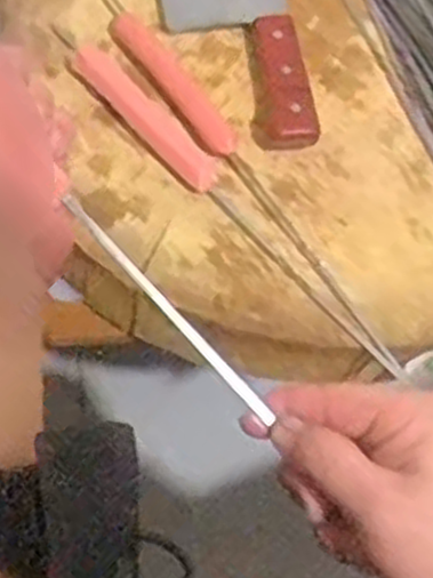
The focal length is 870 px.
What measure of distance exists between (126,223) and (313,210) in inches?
4.61

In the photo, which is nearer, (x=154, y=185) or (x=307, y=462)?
(x=307, y=462)

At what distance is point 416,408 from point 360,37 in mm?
327

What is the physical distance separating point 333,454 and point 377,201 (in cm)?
24.0

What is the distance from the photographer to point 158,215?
526 millimetres

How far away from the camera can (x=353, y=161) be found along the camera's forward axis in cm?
56.6

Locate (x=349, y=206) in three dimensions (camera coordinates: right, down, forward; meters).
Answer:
(0.080, -0.051, 0.552)

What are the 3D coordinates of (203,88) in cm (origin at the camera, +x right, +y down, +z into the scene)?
(-0.9, -13.0, 56.8)

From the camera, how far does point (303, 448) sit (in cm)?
36.3

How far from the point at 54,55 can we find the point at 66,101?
36 millimetres

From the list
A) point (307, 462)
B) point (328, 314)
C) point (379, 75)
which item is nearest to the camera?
point (307, 462)

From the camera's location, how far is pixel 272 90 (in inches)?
22.19

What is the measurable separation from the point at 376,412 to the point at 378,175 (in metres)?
0.24

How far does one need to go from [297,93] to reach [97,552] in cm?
33.6

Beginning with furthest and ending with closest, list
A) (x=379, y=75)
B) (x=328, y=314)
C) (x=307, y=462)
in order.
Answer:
(x=379, y=75) → (x=328, y=314) → (x=307, y=462)

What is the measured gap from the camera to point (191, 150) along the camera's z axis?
0.55 meters

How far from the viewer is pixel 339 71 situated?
59.1cm

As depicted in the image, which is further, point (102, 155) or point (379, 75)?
point (379, 75)

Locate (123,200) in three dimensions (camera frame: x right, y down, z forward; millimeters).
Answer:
(-57, -54, 526)

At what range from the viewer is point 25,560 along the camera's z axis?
1.001 feet

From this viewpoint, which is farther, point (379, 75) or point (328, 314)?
point (379, 75)

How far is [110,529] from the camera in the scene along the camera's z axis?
323 mm

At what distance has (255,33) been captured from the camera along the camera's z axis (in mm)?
583
